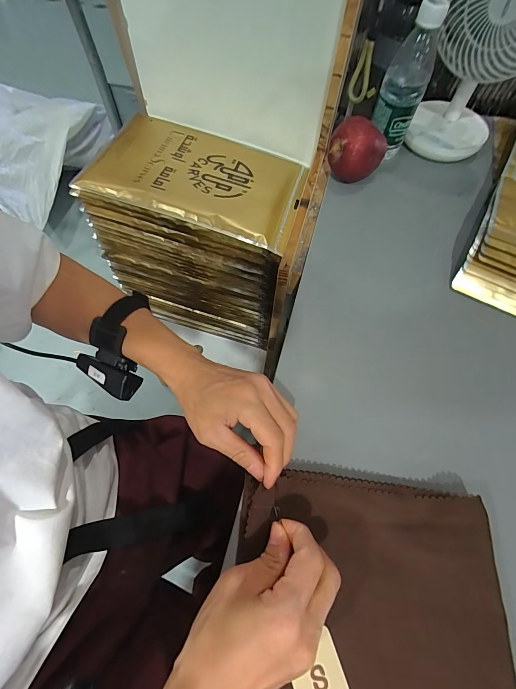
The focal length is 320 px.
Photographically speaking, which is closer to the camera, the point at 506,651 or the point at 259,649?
the point at 259,649

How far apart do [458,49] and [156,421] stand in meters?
0.686

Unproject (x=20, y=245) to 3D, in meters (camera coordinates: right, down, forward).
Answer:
(-0.199, -0.082, 0.264)

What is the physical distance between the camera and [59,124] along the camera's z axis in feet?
4.047

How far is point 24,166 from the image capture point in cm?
109.3

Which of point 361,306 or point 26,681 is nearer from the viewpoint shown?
point 26,681

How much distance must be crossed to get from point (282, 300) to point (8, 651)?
459 millimetres

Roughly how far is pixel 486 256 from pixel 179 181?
463mm

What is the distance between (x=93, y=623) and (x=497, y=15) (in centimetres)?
84.3

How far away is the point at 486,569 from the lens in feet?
0.860

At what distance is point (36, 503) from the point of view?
0.913ft

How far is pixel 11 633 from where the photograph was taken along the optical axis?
0.771 feet

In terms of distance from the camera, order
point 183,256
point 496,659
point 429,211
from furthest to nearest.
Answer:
point 183,256 → point 429,211 → point 496,659

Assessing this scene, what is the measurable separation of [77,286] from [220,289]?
33.7 cm

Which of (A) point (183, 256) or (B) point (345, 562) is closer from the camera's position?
(B) point (345, 562)

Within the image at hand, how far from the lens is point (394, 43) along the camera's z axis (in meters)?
0.462

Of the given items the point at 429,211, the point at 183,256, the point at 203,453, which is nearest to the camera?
the point at 203,453

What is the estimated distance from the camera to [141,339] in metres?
0.310

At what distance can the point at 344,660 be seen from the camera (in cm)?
24.1

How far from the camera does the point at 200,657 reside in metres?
0.194

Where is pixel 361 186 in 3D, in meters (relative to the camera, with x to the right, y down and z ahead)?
(0.162, -0.247, 0.517)

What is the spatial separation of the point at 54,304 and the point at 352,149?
17.28 inches

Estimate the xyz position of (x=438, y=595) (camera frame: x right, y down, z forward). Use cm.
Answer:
(15.0, 20.9, 25.9)
